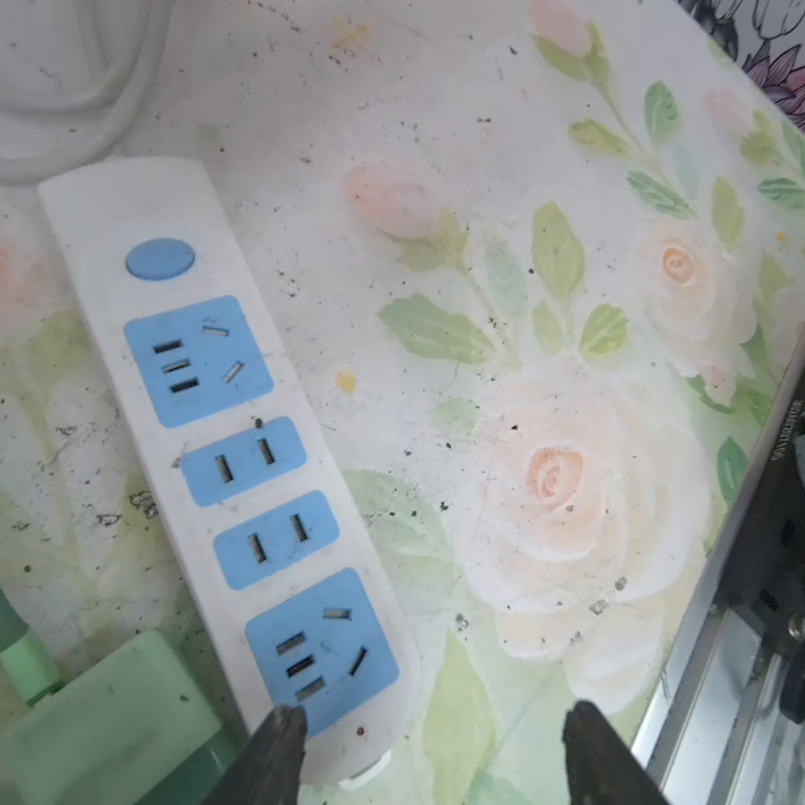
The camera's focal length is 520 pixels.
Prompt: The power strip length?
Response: 0.191 m end to end.

